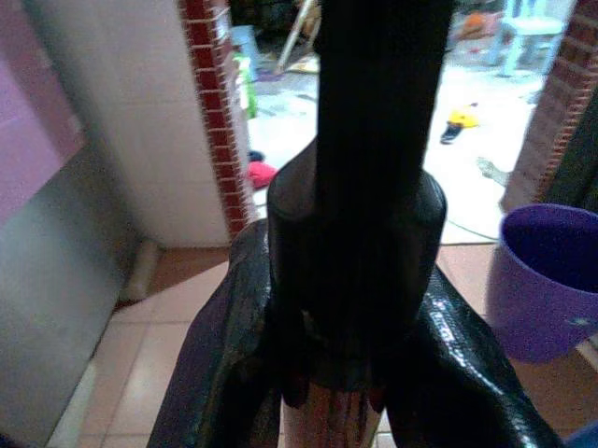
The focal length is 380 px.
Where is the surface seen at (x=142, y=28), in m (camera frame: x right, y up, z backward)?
(-0.348, 0.428, -0.840)

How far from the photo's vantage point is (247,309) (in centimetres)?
6.2

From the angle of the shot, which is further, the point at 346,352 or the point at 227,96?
the point at 227,96

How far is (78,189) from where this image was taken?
850 millimetres

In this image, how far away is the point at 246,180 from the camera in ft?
3.773

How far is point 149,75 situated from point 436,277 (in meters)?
0.981

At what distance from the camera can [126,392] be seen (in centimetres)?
88.3

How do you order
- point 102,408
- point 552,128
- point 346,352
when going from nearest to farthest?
1. point 346,352
2. point 102,408
3. point 552,128

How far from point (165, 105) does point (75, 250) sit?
0.403 m

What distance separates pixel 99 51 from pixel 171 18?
0.636ft

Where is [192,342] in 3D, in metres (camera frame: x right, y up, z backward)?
(-0.018, -0.020, -0.063)

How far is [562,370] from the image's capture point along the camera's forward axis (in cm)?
88.3

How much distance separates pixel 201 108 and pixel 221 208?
1.017ft

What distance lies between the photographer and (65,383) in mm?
790

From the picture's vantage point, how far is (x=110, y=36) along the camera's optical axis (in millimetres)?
852

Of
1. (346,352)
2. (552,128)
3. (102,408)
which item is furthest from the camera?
(552,128)

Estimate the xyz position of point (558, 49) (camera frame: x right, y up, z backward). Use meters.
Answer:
(0.703, 0.471, -1.034)

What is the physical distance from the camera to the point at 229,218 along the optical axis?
1.156m

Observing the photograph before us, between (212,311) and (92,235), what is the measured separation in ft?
3.122

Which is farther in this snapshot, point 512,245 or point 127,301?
point 127,301

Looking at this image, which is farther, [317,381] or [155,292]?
[155,292]

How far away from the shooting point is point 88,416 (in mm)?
846

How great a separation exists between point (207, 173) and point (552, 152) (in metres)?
0.961
